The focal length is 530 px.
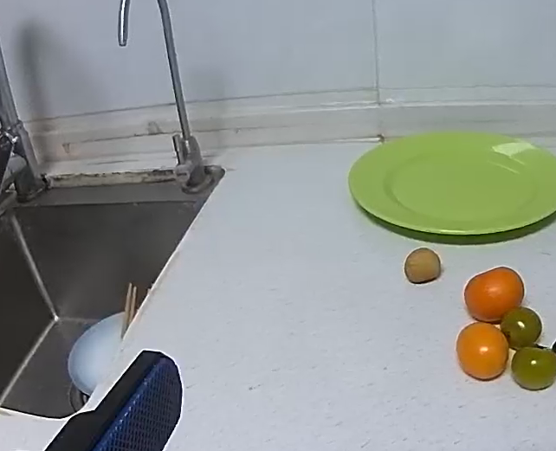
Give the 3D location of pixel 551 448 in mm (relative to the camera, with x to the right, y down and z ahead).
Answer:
(144, 127, 246)

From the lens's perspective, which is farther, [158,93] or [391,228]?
[158,93]

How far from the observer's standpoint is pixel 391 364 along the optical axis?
329 mm

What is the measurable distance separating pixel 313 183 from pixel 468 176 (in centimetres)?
16.5

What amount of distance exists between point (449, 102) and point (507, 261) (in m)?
0.281

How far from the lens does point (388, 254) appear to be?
1.429 feet

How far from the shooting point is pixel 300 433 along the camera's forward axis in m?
0.296

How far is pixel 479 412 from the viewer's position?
0.921 feet

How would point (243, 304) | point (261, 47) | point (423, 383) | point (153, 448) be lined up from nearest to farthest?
point (153, 448) → point (423, 383) → point (243, 304) → point (261, 47)

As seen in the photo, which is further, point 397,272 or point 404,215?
point 404,215

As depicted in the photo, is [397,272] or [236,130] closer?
[397,272]

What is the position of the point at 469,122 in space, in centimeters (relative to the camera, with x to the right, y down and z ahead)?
(23.1, -12.7, 60.9)

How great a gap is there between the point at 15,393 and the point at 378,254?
542mm

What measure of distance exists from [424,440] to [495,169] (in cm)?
34.1

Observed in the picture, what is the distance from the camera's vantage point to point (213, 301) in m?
0.420

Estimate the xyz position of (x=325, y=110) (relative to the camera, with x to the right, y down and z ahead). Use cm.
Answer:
(5.6, -14.2, 64.8)

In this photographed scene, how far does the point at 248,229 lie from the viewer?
0.505 meters

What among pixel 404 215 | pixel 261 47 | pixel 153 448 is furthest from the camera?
pixel 261 47

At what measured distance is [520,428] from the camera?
26.4cm

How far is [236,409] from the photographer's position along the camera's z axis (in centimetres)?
32.0

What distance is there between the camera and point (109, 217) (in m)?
0.655

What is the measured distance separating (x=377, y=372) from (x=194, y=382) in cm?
12.2

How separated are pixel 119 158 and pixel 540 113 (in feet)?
1.851
